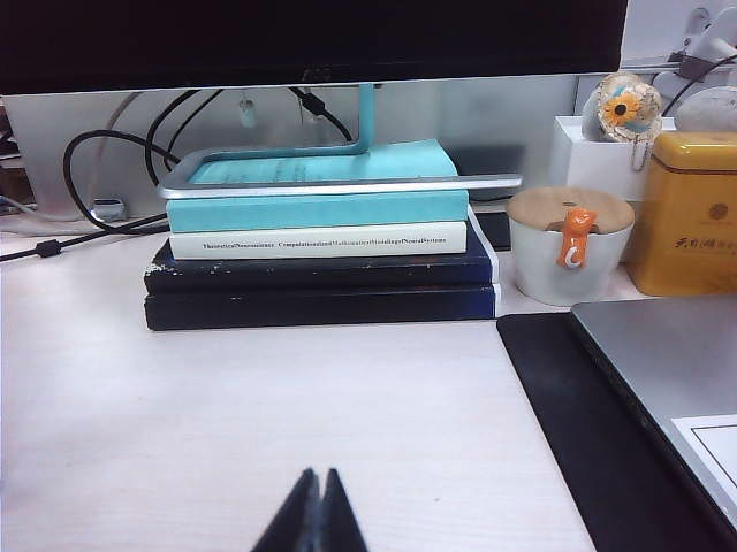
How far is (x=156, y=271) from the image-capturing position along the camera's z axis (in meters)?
0.433

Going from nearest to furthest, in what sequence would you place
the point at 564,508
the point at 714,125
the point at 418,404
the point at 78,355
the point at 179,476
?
the point at 564,508, the point at 179,476, the point at 418,404, the point at 78,355, the point at 714,125

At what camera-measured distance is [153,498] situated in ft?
0.950

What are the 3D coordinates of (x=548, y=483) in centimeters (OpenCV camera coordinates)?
(9.7, 11.7, 29.3)

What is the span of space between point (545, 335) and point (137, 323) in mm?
341

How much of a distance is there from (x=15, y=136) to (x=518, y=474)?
0.668 m

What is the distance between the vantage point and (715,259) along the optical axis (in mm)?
441

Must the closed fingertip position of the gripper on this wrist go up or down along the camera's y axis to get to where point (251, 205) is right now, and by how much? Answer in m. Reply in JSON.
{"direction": "up", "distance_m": 0.095}

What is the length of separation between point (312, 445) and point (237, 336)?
143 millimetres

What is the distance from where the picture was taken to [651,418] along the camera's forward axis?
1.011 feet

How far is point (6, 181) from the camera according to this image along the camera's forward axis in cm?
70.4

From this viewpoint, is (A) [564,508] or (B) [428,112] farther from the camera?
(B) [428,112]

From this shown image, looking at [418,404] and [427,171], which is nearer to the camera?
[418,404]

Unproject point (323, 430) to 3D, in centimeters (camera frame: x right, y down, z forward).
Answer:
(-3.3, 9.9, 33.3)

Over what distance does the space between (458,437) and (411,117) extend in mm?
421

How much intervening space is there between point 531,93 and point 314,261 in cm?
36.1

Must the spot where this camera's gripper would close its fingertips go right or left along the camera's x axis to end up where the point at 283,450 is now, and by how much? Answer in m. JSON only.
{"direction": "left", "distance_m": 0.047}

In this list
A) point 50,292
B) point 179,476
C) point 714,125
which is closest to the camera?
point 179,476

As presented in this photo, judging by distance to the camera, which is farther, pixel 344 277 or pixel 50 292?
pixel 50 292

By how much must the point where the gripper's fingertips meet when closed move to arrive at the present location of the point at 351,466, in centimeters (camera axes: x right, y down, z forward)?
(-0.5, 7.5, 21.1)

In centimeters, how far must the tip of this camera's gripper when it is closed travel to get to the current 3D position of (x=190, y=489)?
23.5

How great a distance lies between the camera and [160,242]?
0.612m

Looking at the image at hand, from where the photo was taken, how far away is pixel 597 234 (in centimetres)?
41.3

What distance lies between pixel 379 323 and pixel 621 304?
193mm

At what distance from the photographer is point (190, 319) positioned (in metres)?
0.437

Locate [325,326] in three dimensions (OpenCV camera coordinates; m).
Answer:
(-0.042, 0.044, 0.443)

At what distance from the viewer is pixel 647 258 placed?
0.465 m
